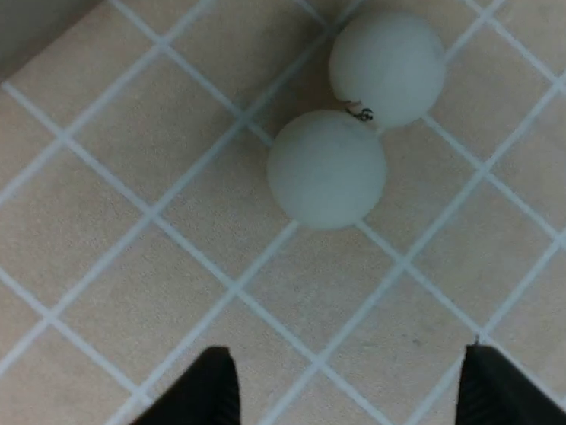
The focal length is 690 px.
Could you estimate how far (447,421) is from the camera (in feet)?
0.783

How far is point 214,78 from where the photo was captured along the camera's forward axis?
0.249 meters

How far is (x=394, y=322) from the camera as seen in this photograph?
24.2cm

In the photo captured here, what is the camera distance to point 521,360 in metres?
0.244

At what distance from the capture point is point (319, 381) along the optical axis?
23.6 centimetres

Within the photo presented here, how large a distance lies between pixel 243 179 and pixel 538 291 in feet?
0.381

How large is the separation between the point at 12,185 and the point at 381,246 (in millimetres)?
127

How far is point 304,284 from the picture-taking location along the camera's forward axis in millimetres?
241

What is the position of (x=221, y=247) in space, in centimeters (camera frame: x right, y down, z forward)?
(-2.1, 1.2, 24.0)

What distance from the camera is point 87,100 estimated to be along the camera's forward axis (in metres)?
0.243

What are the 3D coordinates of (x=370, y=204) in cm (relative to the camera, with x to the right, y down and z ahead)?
(2.9, -0.3, 22.3)

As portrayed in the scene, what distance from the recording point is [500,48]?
263 millimetres

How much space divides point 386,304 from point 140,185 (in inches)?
3.75

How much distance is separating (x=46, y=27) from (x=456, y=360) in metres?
0.170

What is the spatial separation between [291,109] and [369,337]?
0.087 metres

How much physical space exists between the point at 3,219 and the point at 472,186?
6.45 inches

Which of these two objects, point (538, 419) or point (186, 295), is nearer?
point (538, 419)

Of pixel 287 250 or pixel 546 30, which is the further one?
pixel 546 30

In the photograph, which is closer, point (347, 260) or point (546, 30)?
point (347, 260)

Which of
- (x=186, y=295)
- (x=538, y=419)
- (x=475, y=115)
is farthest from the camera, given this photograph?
(x=475, y=115)

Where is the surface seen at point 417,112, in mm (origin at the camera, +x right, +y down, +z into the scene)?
(46, -34, 231)

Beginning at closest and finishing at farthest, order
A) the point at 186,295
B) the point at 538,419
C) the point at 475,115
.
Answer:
the point at 538,419, the point at 186,295, the point at 475,115

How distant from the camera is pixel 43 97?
0.241 meters
